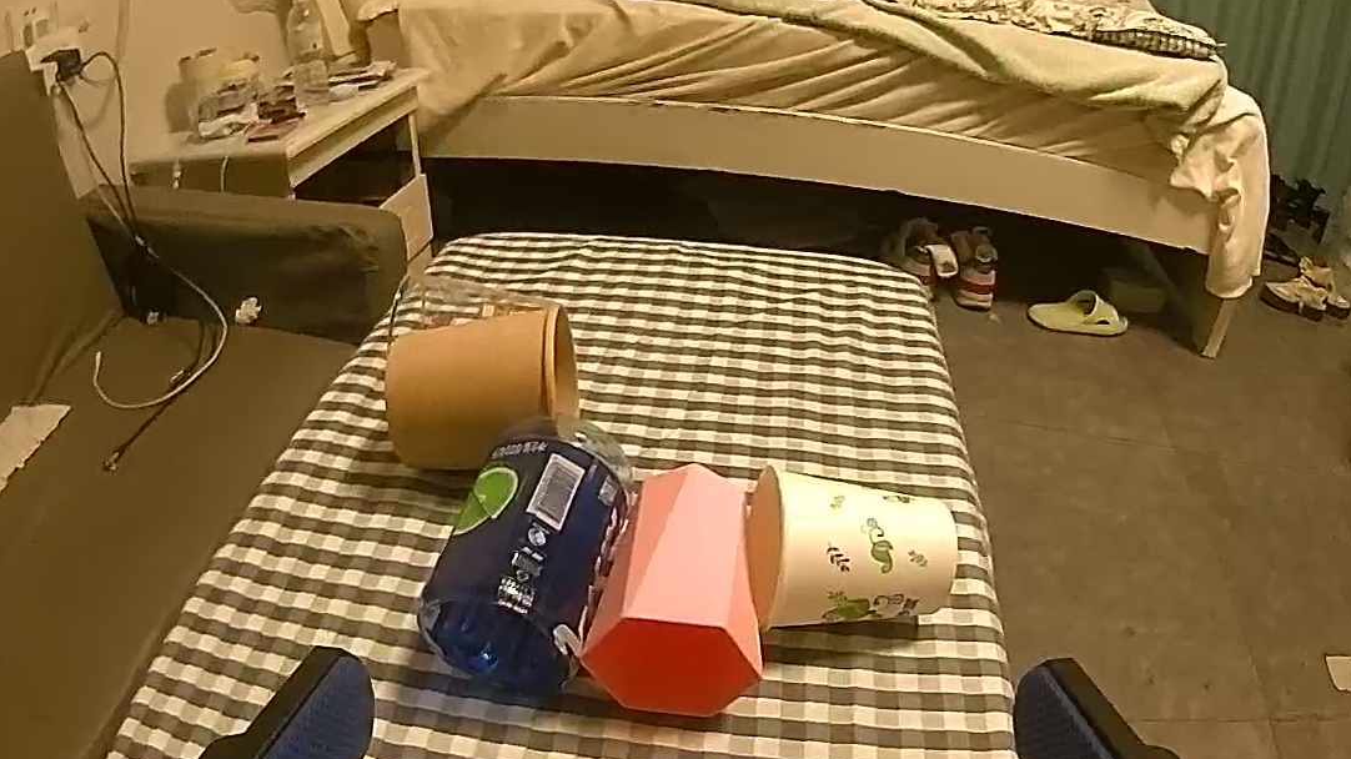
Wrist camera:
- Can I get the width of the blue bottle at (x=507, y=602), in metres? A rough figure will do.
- 0.06 m
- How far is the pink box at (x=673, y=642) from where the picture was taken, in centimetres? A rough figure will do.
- 27 cm
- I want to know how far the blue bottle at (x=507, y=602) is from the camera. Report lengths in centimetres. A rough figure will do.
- 27 cm
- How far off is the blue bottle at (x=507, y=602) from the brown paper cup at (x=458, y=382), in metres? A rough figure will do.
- 0.13 m
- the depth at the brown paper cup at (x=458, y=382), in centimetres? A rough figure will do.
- 36 cm
